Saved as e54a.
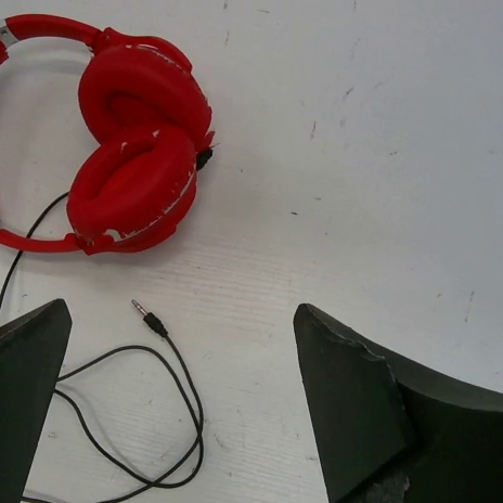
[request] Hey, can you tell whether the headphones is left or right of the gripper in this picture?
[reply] Left
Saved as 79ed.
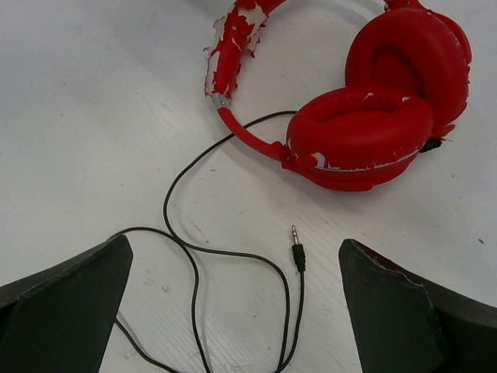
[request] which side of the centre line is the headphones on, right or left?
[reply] Right
